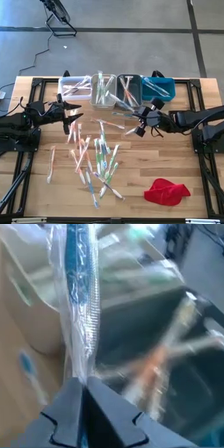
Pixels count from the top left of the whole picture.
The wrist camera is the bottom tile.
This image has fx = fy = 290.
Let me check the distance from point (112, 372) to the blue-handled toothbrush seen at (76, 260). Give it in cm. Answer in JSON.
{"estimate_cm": 21.5}

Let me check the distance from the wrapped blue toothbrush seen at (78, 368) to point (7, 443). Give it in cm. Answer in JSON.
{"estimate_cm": 17.7}

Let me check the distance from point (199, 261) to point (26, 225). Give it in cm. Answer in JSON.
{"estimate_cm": 234.6}

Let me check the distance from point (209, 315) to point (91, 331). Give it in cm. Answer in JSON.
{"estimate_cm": 27.9}

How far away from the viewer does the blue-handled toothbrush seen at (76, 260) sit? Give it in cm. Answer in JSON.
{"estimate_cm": 11.1}

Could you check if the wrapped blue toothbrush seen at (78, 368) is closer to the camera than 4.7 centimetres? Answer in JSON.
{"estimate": false}

